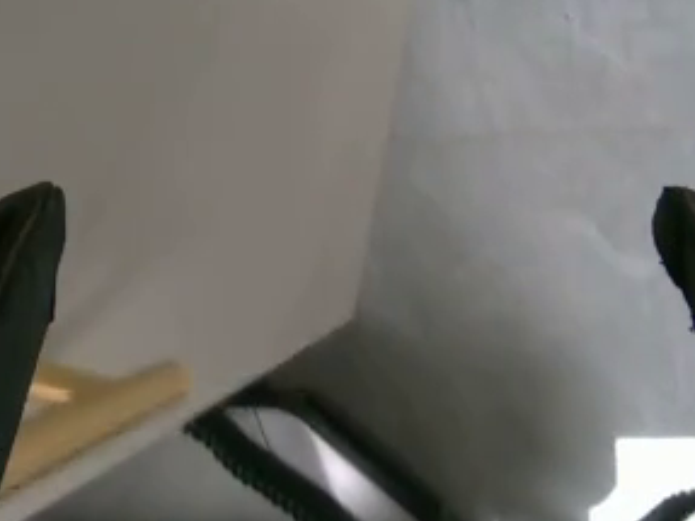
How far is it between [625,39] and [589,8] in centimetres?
4.6

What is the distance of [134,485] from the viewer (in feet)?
1.856

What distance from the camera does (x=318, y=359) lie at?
2.702 feet

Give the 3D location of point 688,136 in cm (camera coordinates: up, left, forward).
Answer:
(11.6, -31.9, 75.8)

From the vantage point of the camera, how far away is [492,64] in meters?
0.785

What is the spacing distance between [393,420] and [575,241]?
0.253 metres

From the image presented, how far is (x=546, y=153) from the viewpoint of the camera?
0.778 meters

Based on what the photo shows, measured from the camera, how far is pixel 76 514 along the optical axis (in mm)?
578

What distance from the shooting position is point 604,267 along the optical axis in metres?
0.772

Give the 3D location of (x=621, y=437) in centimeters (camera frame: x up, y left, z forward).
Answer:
(-16.8, -25.9, 77.7)

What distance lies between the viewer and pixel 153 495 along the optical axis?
0.564m

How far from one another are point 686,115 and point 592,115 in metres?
0.085

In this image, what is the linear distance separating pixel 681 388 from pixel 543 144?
0.264m

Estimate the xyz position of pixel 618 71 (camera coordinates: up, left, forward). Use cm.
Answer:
(18.1, -25.8, 76.4)

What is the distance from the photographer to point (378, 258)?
808 mm

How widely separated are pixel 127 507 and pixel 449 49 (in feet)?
1.694

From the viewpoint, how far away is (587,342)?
777mm
